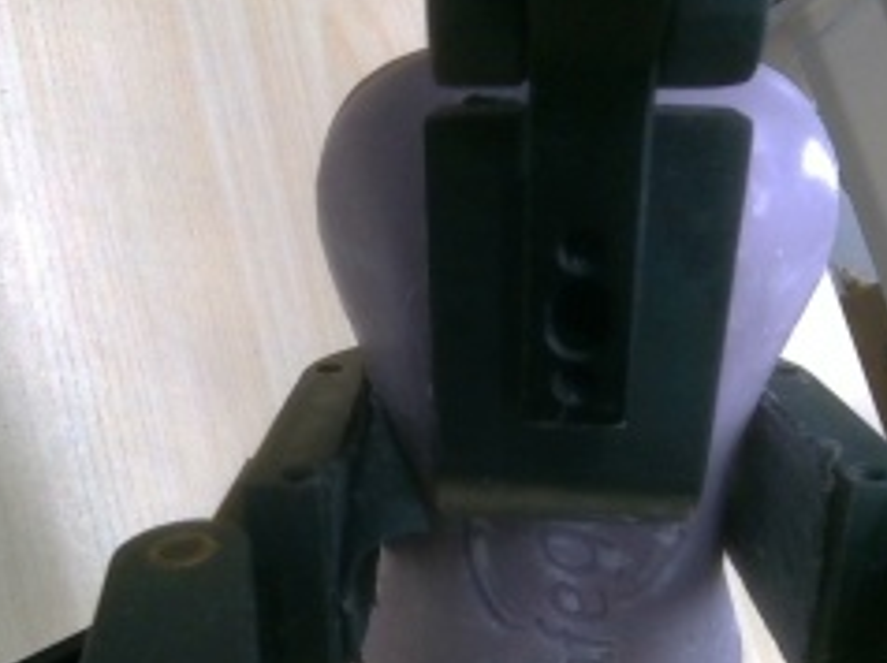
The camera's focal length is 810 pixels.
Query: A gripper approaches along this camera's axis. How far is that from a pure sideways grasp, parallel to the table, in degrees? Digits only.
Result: 43
